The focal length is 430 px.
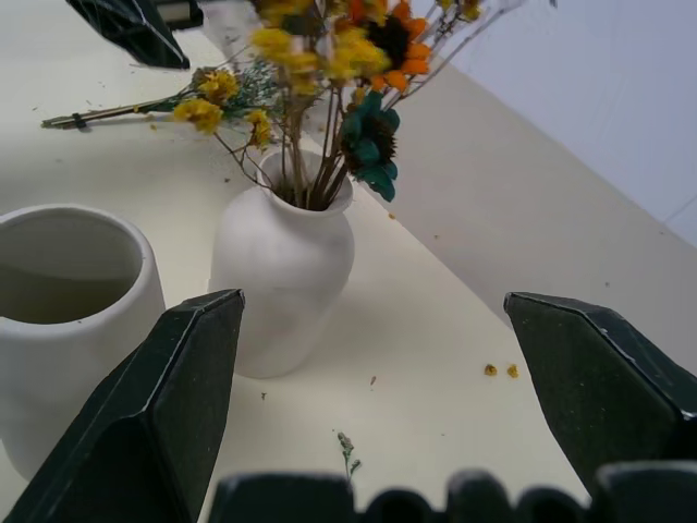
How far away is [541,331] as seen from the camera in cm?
8.7

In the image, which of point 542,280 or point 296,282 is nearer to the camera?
point 296,282

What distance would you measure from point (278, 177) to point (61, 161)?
0.236 m

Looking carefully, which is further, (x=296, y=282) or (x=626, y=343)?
(x=296, y=282)

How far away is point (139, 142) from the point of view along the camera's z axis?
15.42 inches

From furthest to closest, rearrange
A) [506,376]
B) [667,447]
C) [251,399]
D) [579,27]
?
[579,27] → [506,376] → [251,399] → [667,447]

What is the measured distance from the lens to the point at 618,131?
1.906 ft

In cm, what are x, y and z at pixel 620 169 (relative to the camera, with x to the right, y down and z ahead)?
(38.5, -12.9, 59.6)

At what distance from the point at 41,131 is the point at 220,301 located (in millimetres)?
379

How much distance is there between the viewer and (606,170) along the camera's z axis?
1.999 ft

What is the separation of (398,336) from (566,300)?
26.7 centimetres

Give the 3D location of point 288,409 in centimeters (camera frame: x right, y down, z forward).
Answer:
(-3.7, 9.6, 27.8)

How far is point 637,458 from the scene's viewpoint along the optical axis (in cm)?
6.3

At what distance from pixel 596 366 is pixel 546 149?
67.1 cm

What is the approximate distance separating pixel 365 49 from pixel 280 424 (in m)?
0.221

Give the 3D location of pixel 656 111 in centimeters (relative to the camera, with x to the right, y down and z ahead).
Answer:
(39.8, -19.2, 54.4)

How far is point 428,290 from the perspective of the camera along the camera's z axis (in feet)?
1.296

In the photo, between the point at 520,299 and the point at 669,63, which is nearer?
the point at 520,299

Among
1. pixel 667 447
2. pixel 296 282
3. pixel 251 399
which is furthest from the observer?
pixel 251 399

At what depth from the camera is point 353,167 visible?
193 millimetres

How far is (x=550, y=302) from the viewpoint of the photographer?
84 millimetres

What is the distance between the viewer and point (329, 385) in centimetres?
29.9

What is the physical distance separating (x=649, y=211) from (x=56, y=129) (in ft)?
2.331
